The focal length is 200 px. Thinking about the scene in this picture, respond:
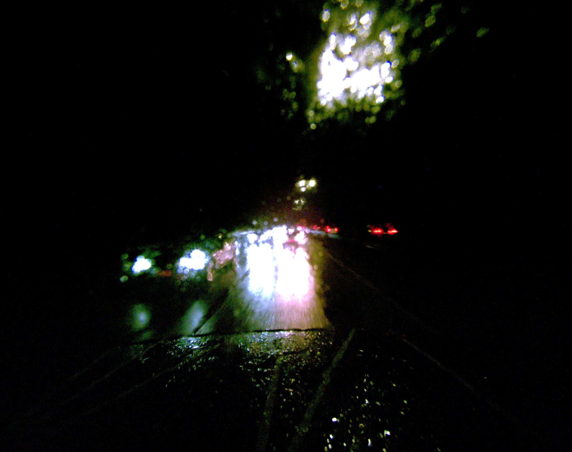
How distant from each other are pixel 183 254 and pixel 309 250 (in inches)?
364

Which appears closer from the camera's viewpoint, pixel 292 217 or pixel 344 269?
pixel 344 269

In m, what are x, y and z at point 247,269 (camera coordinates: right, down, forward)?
(-1.57, 1.65, 8.07)

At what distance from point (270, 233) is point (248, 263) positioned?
1236 cm

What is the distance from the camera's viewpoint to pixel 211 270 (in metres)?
5.93

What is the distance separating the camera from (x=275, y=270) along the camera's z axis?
7.71 meters

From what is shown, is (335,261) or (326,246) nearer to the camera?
(335,261)

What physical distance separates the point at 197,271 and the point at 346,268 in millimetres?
5138

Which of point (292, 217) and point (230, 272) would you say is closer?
point (230, 272)

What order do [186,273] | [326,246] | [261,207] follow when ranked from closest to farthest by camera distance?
1. [186,273]
2. [326,246]
3. [261,207]

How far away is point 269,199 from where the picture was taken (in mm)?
63846

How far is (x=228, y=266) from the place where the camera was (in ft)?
27.8

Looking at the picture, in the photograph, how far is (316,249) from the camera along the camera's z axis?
13572 millimetres

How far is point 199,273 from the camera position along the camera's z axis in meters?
5.45

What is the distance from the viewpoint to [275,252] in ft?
43.0

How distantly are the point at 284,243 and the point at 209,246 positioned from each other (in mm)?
9215

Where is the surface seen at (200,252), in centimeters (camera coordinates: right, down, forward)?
(-261, 72, 608)

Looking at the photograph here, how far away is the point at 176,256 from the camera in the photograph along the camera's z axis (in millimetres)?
5175

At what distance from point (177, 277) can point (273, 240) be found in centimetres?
1882

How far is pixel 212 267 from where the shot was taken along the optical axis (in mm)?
6044

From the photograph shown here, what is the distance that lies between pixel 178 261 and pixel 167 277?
437 mm

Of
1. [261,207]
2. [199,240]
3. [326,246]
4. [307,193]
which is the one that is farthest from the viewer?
[261,207]

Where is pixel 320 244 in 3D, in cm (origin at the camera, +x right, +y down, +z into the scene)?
(273, 135, 1629)
